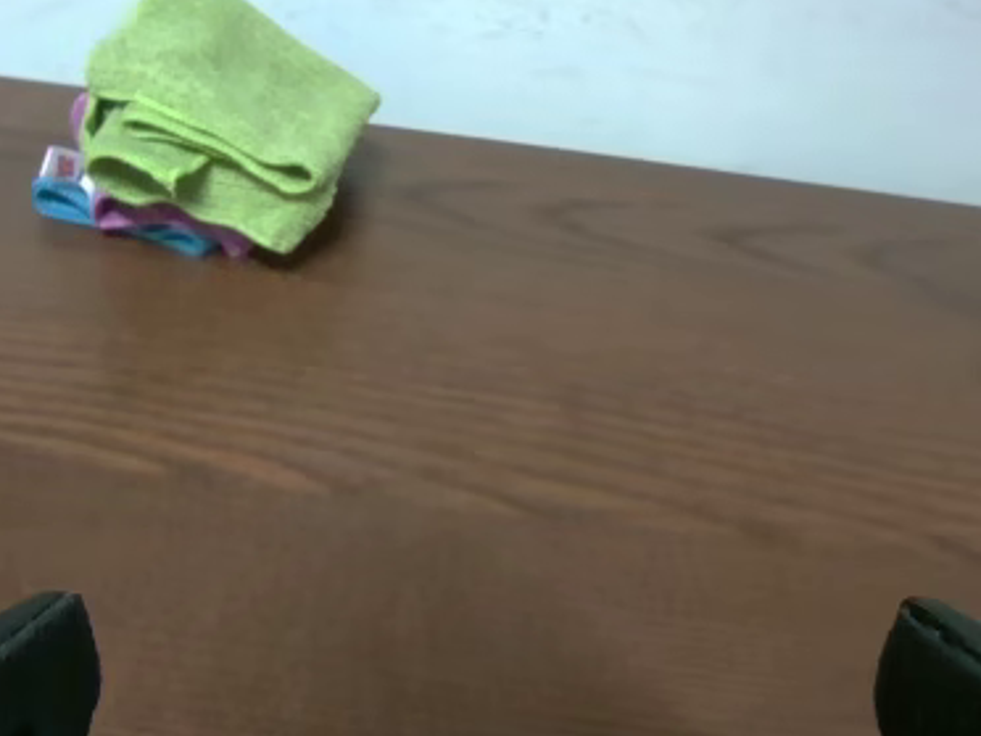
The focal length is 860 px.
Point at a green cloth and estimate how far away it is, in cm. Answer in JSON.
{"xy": [225, 112], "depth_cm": 41.2}
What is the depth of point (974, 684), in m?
0.08
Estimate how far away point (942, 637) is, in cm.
8.4
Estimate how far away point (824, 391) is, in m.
0.42
